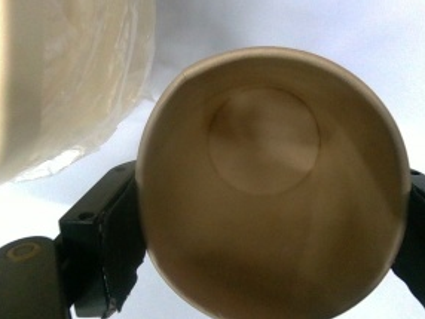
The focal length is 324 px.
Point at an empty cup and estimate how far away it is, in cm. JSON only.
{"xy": [271, 188], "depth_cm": 15.1}
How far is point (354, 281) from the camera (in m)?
0.080
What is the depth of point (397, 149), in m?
0.076
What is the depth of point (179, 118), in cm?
9.1
